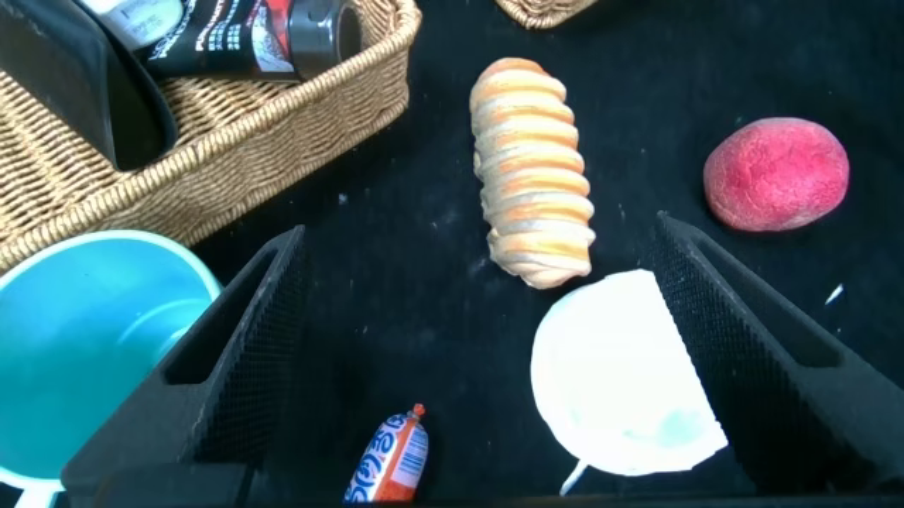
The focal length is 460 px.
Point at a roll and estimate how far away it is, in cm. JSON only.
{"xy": [533, 168], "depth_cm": 24.8}
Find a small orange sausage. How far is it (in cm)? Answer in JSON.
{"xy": [391, 459], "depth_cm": 20.1}
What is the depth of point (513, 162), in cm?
24.8
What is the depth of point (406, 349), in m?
0.245
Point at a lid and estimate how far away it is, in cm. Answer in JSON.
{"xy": [620, 374], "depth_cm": 24.6}
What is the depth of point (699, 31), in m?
0.357
